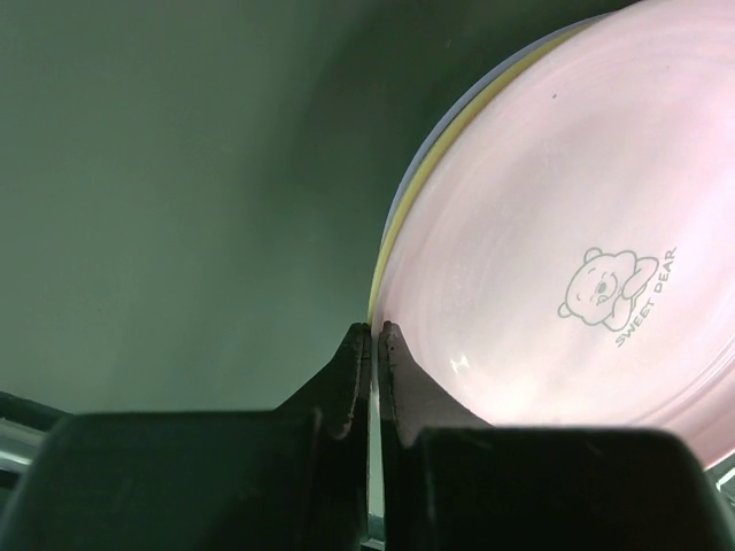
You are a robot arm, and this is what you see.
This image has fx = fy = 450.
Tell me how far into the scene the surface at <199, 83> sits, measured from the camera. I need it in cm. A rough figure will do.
18 cm
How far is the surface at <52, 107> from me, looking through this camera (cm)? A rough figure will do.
18 cm
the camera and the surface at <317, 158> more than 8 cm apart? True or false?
True
